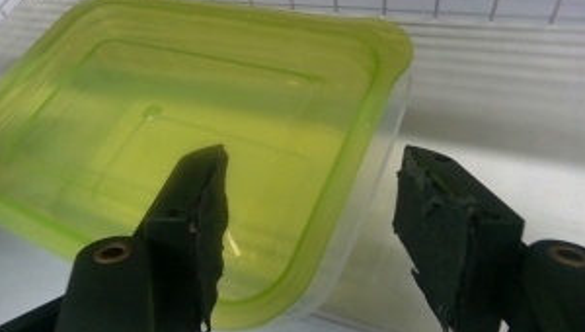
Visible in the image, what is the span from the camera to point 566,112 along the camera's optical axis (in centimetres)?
17.5

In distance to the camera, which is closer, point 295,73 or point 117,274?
point 117,274

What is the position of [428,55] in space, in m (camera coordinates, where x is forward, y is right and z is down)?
(0.204, 0.064, -0.052)

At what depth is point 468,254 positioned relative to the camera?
0.248ft

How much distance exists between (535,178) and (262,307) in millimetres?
119

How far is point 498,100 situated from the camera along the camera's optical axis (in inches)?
7.23

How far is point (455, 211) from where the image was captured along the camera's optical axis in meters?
0.079

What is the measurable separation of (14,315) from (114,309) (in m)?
0.164

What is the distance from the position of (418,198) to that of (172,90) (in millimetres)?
146

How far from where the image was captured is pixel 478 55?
199mm

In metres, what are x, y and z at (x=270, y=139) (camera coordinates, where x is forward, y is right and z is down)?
(0.187, -0.010, -0.012)

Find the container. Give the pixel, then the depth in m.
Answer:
(151,112), 0.201 m

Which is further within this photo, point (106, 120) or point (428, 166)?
point (106, 120)

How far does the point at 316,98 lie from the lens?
0.193 meters

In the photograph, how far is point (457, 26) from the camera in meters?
0.212

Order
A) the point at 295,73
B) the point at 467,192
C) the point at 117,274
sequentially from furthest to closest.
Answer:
the point at 295,73
the point at 467,192
the point at 117,274

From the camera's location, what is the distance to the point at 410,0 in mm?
224
